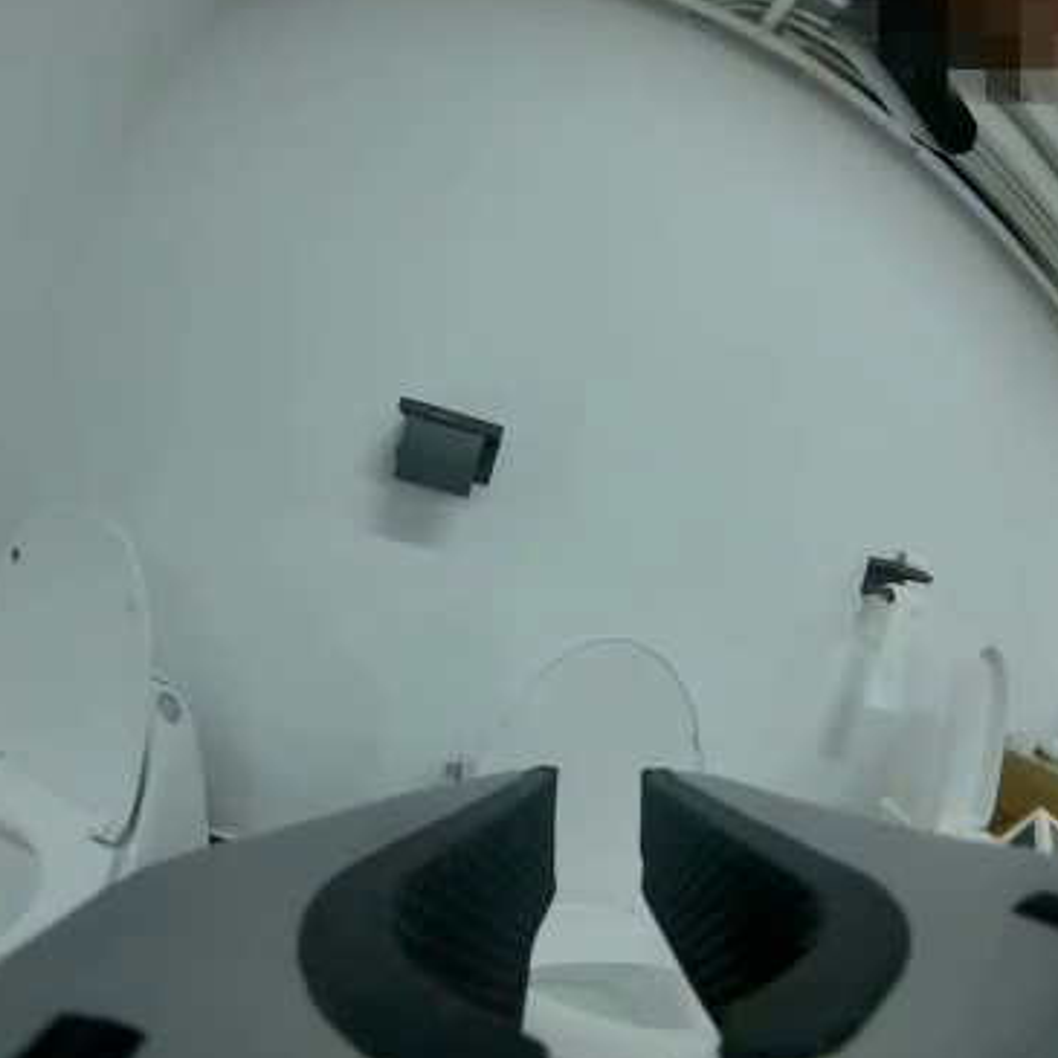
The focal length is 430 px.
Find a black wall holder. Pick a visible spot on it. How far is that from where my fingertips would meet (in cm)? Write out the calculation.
Where the fingertips would meet: pixel (618, 764), depth ~ 11.0 cm
Black wall holder: pixel (447, 450), depth ~ 67.9 cm
Ahead = object depth - fingertip depth = 67.9 - 11.0 = 56.9 cm
Right of the fingertips ~ -23.6 cm
Down from the fingertips ~ -23.7 cm
Straight-line distance = sqrt(ahead**2 + right**2 + down**2) = sqrt(56.9**2 + (-23.6)**2 + (-23.7)**2) = 66.0 cm
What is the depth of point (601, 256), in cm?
79.5
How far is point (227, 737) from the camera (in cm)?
71.7
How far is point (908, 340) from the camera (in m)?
1.017
